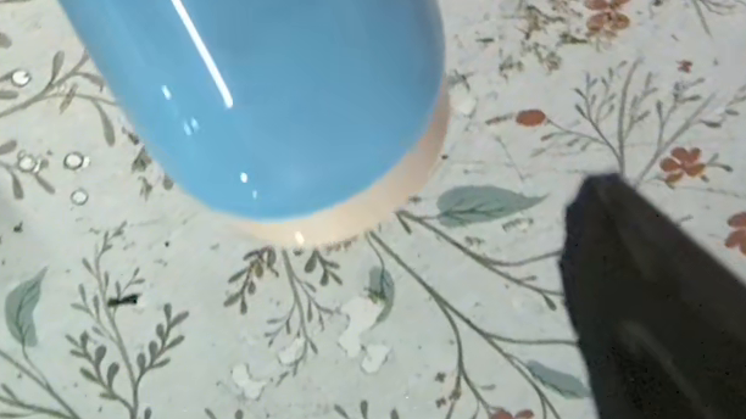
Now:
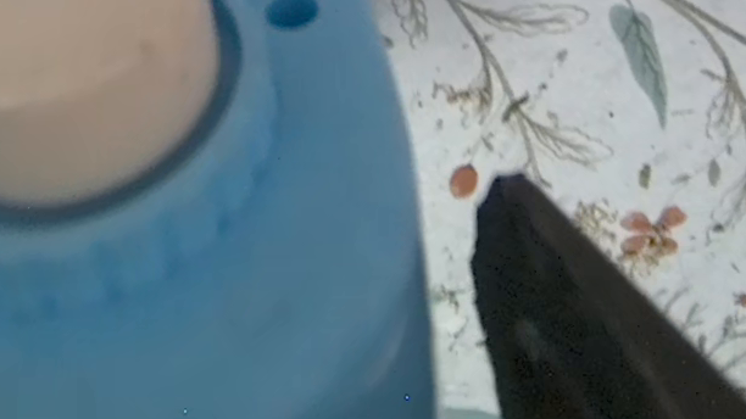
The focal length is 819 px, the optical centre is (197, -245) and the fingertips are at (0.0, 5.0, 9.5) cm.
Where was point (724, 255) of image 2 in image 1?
[665, 26]
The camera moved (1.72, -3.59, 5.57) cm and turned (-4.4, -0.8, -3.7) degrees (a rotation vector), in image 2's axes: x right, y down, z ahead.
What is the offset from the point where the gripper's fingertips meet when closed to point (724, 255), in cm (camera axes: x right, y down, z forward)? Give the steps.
Same point in image 1: (665, 26)
Lens distortion: small
Without the rotation = (665, 26) rotated by (4.4, 0.8, 3.7) degrees = (653, -11)
Parallax in y = -11 - 255 = -266 px
Pixels from centre = -11 - (-245) = 234 px
Depth = (focal length × move down - pixels from centre × move ahead) / parallax = (819 × (-3.59) - 234 × 5.57) / (-266) = (-2940.21 - 1303.38) / (-266) = -4243.59 / (-266) = 16.0 cm
Right of the camera ≈ 10.4 cm
Down from the camera ≈ 9.2 cm
Offset = (right, down, depth) - fingertips = (10.4, 9.2, 16.0) - (0.0, 5.0, 9.5) = (10.4, 4.2, 6.5) cm
Would the fingertips close on that exact spot? no
